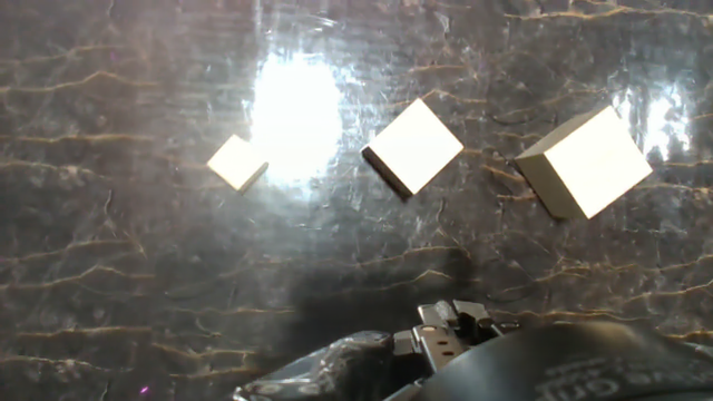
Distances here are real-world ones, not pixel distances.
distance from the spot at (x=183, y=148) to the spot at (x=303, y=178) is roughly 9.5 cm
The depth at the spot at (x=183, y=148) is 38.9 cm.
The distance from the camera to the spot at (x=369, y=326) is 40.7 cm.
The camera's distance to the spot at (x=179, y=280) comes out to 39.2 cm.
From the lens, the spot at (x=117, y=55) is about 38.2 cm away.
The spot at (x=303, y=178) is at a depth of 40.0 cm.
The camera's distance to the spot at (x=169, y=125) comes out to 38.8 cm.
